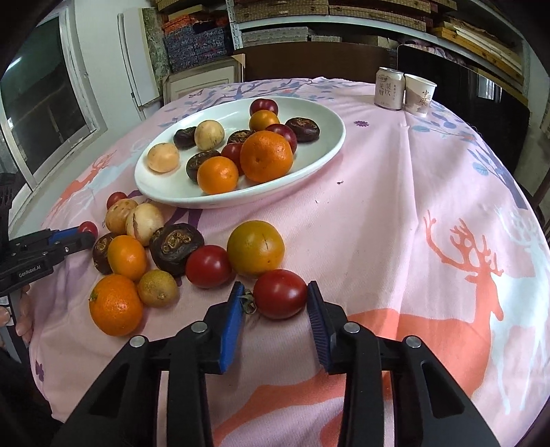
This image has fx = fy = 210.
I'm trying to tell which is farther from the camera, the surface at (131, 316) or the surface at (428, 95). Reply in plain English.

Seen from the camera, of the surface at (131, 316) and the surface at (428, 95) the further one is the surface at (428, 95).

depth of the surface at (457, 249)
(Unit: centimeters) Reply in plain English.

From the viewpoint of this photo, the surface at (457, 249) is 12.9 centimetres away.

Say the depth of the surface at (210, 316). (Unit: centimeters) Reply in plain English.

From the viewpoint of this photo, the surface at (210, 316) is 9.0 centimetres away.

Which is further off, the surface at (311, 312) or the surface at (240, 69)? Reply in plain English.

For the surface at (311, 312) versus the surface at (240, 69), the deeper object is the surface at (240, 69).

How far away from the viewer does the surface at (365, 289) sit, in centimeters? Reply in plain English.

The photo places the surface at (365, 289) at a depth of 11.8 centimetres.

